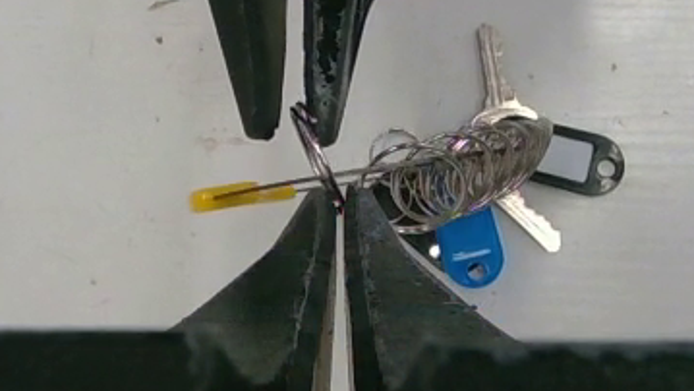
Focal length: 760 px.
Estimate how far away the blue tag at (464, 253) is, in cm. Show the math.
Actual size ~ 2.3 cm
Edges: (441, 262), (501, 241)
Size in the image = sqrt((501 - 441)**2 + (262 - 241)**2) = 64 px
Distance from the camera = focal length * actual size / size in the image = 760 * 2.3 / 64 = 27.3 cm
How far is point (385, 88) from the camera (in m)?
0.299
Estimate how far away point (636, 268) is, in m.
0.261
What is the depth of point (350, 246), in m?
0.111
